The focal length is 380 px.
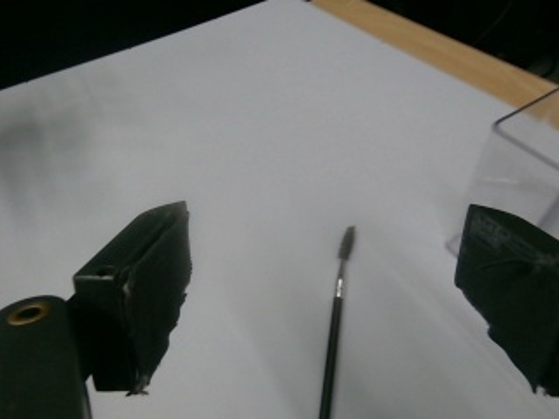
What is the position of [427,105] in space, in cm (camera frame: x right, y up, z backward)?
(14.1, 9.9, -35.9)

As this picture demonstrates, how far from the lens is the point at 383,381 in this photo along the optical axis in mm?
206

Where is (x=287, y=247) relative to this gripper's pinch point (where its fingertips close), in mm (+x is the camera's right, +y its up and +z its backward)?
(-5, -18, -156)

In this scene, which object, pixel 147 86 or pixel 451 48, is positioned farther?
pixel 451 48

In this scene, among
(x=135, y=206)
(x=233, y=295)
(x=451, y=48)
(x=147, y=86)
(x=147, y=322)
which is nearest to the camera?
(x=147, y=322)

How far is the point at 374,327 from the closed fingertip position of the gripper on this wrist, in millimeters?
138

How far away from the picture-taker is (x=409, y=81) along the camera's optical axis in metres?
0.387

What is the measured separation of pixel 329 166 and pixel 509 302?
0.796 ft

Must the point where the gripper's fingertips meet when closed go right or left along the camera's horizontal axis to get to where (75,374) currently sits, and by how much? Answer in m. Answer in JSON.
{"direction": "left", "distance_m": 0.038}

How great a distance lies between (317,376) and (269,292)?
6.0 cm

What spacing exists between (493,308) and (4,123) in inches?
18.65

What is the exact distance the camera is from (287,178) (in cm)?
31.1

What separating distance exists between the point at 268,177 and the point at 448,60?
286 millimetres

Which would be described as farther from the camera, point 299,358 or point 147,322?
point 299,358

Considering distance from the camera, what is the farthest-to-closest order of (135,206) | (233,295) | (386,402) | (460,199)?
(135,206) → (460,199) → (233,295) → (386,402)

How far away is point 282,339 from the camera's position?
0.742 ft

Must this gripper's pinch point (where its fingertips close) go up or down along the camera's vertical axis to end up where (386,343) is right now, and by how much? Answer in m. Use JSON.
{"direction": "down", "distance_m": 0.069}

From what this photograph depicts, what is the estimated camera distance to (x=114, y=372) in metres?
0.069

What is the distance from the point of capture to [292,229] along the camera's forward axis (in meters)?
0.278

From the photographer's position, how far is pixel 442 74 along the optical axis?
0.390 meters

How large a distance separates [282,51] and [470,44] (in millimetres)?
1221

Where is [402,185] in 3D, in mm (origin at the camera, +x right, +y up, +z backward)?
(97, 18, -296)

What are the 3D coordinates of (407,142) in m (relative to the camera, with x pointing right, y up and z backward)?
(0.112, 0.058, -0.328)

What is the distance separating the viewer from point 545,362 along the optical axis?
0.230 feet

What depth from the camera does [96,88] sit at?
1.401ft

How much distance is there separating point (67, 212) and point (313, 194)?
7.84 inches

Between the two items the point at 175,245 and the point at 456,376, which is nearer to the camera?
the point at 175,245
